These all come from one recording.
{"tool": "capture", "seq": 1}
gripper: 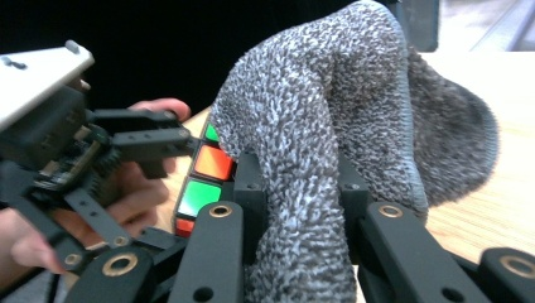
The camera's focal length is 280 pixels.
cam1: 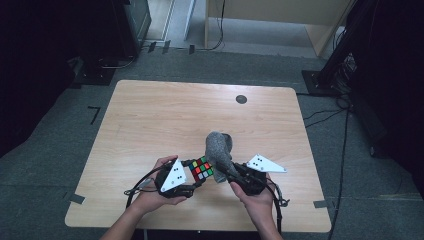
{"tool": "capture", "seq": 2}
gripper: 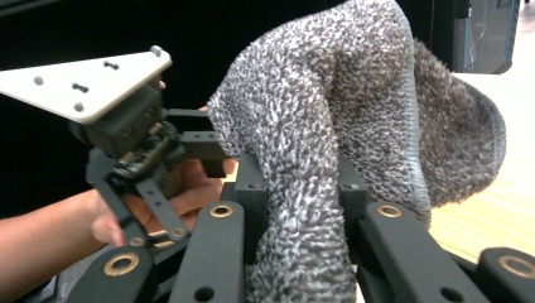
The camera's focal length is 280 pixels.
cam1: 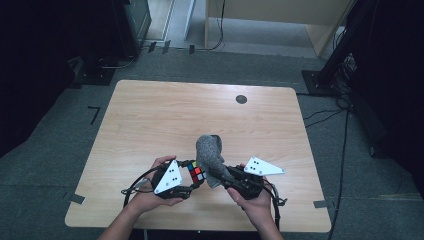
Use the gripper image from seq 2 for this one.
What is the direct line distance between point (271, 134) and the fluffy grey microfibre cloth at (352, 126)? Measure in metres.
About 0.037 meters apart.
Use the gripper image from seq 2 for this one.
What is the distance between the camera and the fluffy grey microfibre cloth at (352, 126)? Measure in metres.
It's about 0.101 meters away.
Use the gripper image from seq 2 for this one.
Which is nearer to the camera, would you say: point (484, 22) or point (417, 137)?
It looks like point (417, 137) is nearer.
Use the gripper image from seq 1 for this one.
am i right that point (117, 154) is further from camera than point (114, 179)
No.
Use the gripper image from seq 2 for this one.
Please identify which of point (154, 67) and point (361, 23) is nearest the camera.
That would be point (361, 23).
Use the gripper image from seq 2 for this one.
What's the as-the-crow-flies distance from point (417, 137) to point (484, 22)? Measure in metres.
Looks like 1.806 meters.
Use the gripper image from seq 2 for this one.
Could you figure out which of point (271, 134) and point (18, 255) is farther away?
That's point (18, 255).
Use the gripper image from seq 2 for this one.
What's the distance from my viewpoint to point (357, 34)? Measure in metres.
Roughly 0.088 meters.
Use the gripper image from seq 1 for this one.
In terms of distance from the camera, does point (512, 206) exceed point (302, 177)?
Yes.
